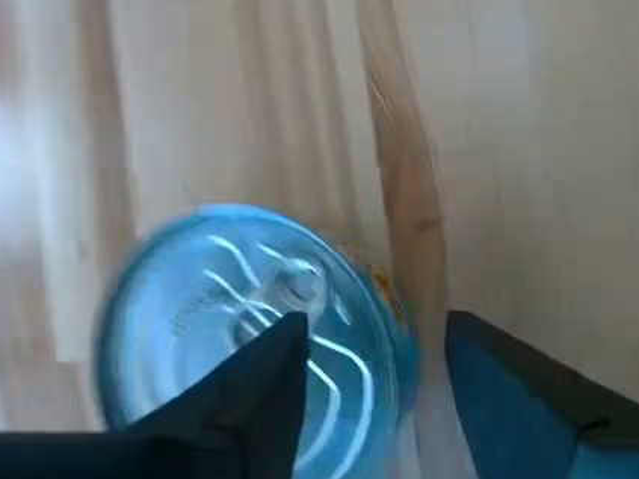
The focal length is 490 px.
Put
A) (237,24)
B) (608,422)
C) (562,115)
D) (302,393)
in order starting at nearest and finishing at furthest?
(608,422), (302,393), (562,115), (237,24)

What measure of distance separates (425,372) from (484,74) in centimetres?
8.2

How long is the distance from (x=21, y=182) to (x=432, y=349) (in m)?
0.16

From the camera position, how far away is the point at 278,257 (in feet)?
0.44

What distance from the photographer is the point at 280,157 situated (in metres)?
0.15

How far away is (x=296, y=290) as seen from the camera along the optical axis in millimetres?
133

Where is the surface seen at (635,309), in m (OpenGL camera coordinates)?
(0.077, -0.017, -0.116)

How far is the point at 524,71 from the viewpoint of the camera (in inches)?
4.91

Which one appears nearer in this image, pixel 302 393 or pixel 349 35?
pixel 302 393

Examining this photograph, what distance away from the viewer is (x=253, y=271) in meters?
0.14

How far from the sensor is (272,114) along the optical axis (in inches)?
5.91

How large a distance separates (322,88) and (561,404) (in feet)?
0.36

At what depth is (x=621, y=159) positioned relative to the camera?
0.12 m

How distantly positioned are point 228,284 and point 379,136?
6.0 cm

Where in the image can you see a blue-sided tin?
[246, 333]

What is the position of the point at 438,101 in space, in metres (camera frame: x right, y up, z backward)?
(0.033, 0.037, -0.133)

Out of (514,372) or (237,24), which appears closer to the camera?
(514,372)

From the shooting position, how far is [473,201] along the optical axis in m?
0.13
